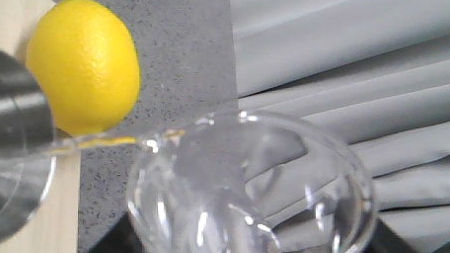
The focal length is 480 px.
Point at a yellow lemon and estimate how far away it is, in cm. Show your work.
Pixel: (84, 68)
Endpoints: (56, 5), (116, 124)
Size in pixels = sqrt((116 - 56)^2 + (124 - 5)^2) = 133 px
Actual size: about 7.9 cm
Distance from the camera = focal length * actual size / size in pixels = 480 * 7.9 / 133 = 28.5 cm
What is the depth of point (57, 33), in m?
0.278
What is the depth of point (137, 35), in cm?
47.1
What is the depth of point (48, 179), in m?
0.131
